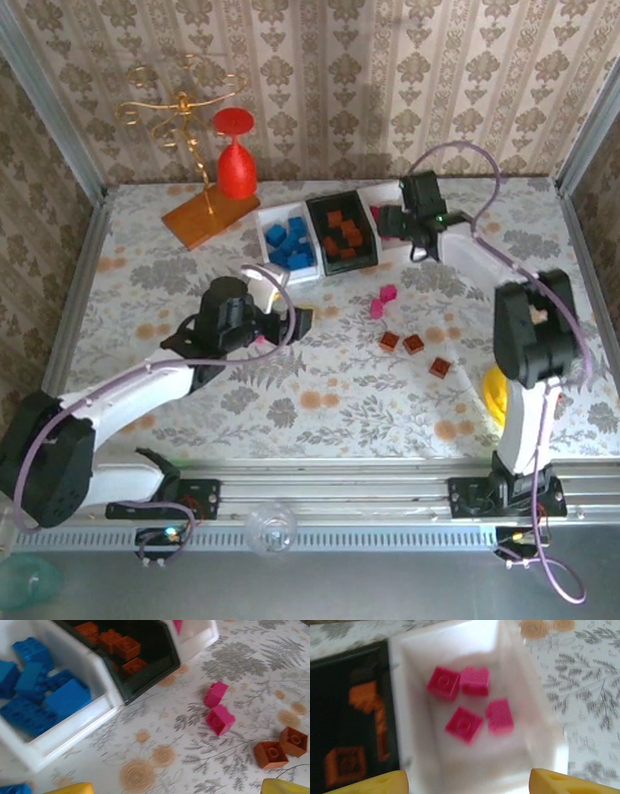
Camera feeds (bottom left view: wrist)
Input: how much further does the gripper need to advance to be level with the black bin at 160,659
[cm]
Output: 24.7cm
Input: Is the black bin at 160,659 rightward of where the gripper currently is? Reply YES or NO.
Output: NO
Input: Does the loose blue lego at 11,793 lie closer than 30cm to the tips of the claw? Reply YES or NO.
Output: YES
